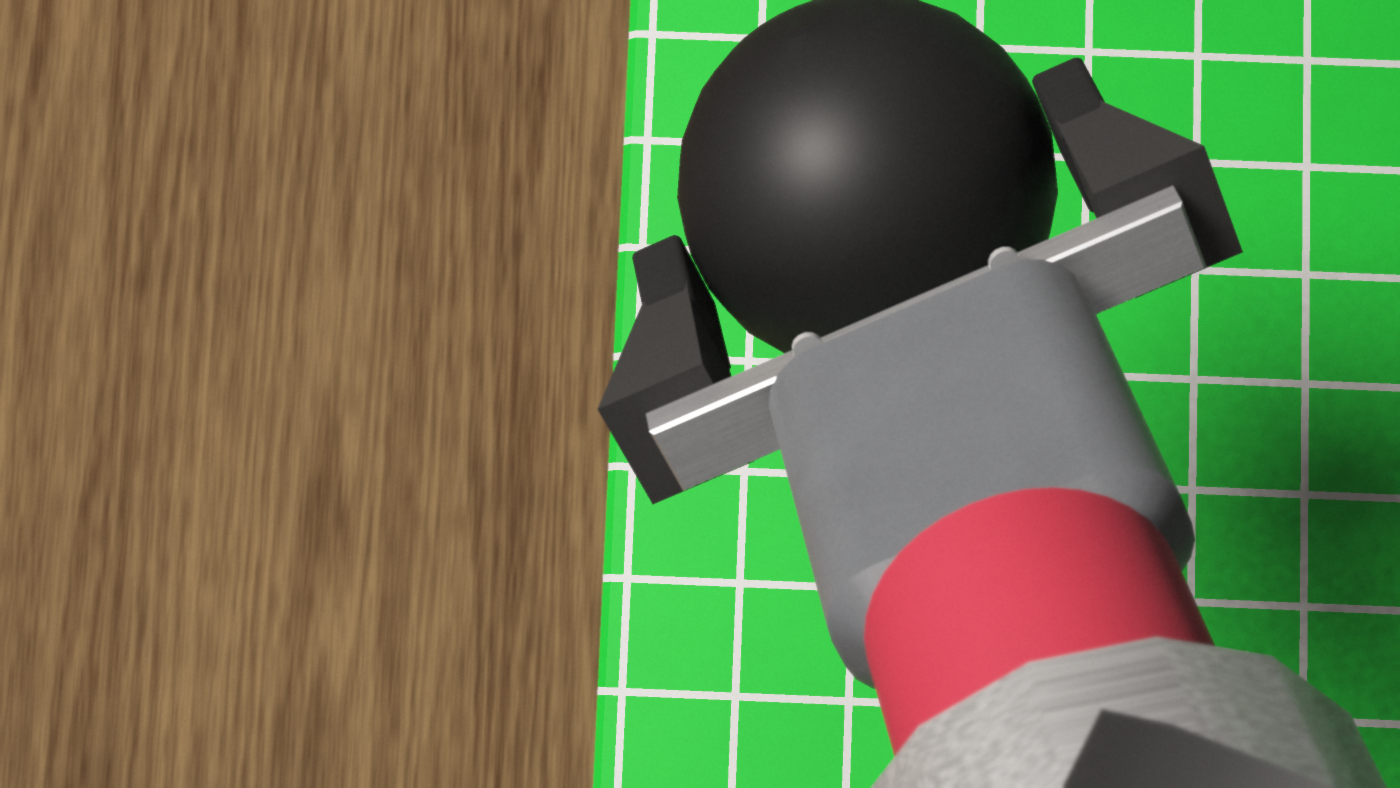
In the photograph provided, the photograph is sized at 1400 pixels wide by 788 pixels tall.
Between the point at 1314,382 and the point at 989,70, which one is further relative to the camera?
the point at 1314,382

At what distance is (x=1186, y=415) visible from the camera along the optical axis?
2.166 feet

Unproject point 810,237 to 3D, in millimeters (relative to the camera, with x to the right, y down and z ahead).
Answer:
(18, -26, 429)

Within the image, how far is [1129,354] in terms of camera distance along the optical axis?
663 millimetres

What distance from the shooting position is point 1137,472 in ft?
1.175

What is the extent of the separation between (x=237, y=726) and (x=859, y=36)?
1020mm

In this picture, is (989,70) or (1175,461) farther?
(1175,461)

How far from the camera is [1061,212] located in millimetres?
668

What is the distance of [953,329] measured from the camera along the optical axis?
395 millimetres

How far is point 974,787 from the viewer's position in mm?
296

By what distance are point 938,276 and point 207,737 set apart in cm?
102.2

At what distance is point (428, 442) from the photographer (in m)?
1.410

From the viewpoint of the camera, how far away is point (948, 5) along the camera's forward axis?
677 millimetres

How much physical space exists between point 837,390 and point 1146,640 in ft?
0.331

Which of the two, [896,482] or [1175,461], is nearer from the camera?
[896,482]

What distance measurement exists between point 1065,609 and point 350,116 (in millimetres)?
1151

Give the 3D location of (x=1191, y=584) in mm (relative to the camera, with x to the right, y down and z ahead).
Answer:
(125, 48, 654)
